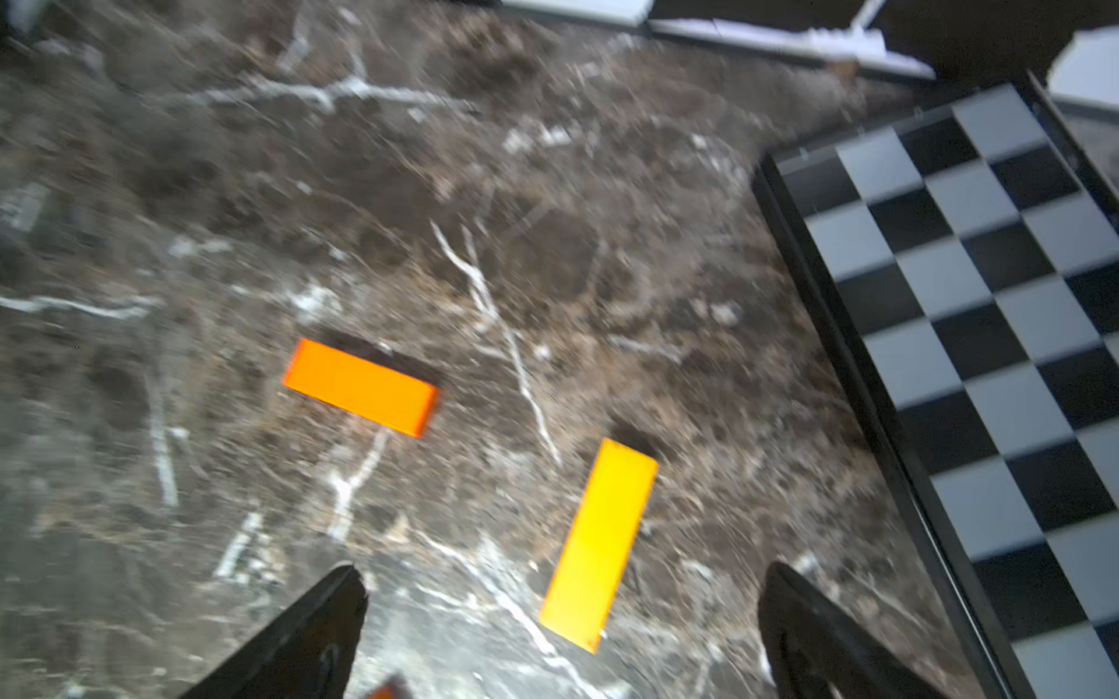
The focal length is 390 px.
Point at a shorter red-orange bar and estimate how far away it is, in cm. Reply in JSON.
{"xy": [347, 382], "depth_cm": 23.1}
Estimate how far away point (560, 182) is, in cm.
26.1
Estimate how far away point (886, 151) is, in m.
0.211
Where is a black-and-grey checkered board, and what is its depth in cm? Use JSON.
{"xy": [965, 239], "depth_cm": 19.6}
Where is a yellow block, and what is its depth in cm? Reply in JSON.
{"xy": [608, 520], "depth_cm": 20.0}
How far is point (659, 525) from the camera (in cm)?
21.0
